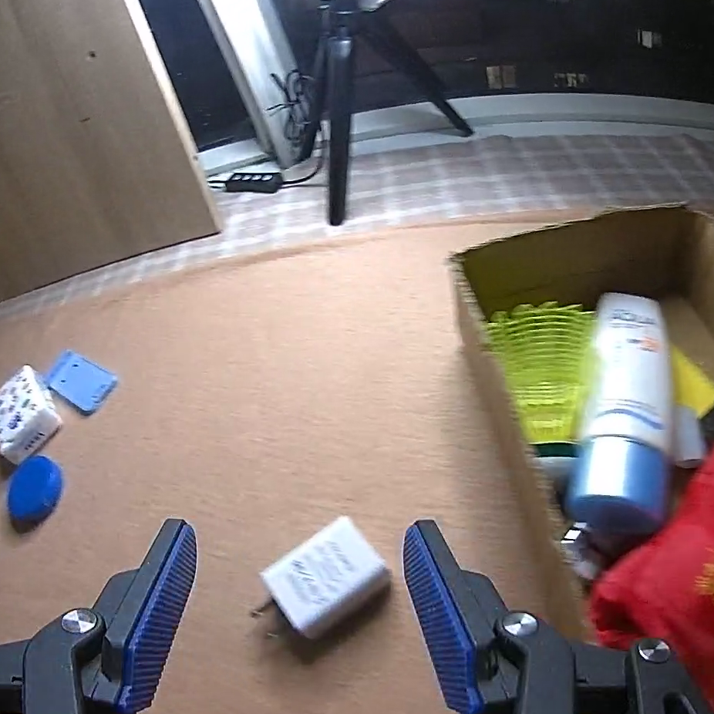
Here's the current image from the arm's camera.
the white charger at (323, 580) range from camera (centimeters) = 19.2
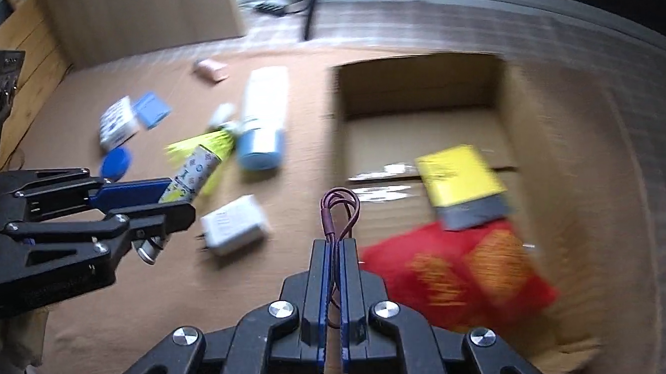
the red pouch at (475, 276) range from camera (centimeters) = 15.7
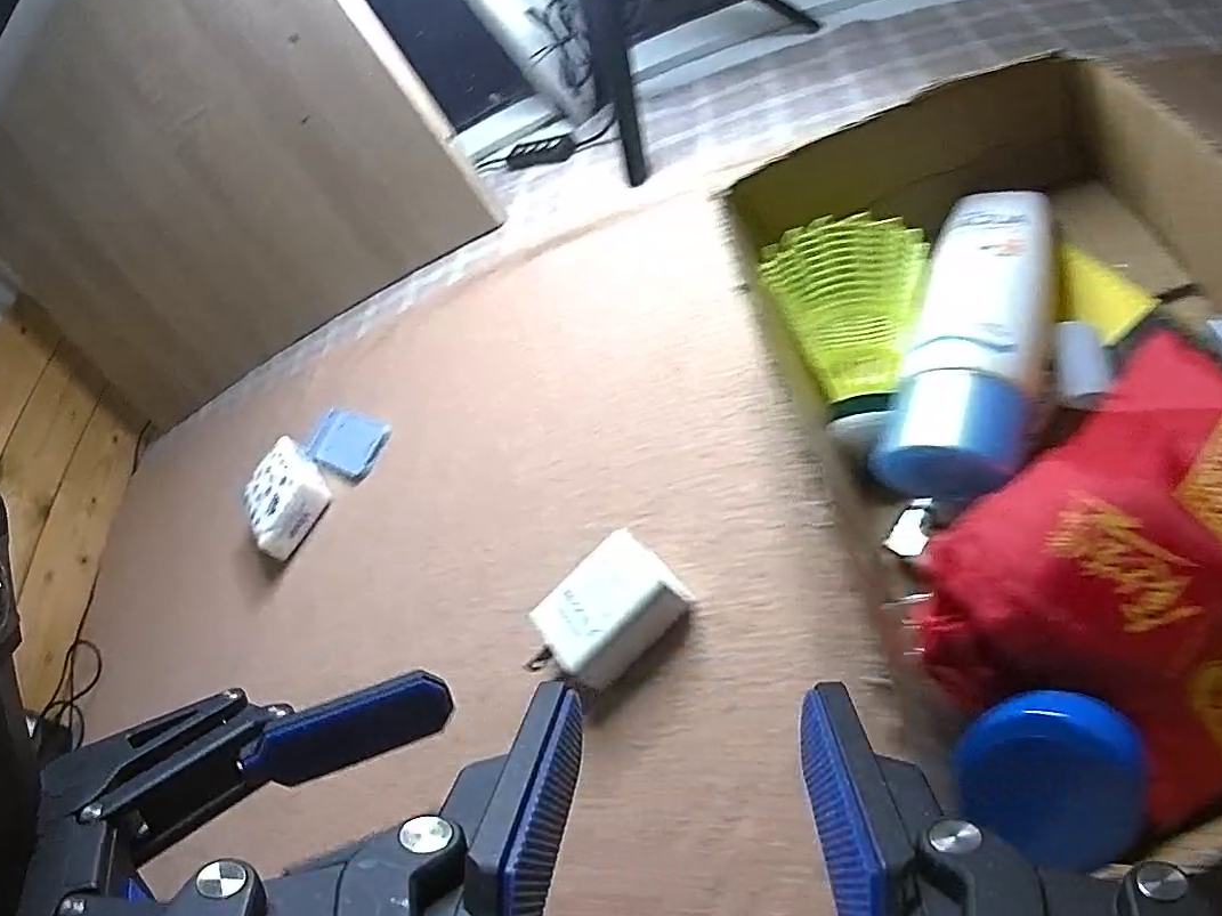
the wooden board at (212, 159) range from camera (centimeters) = 40.3
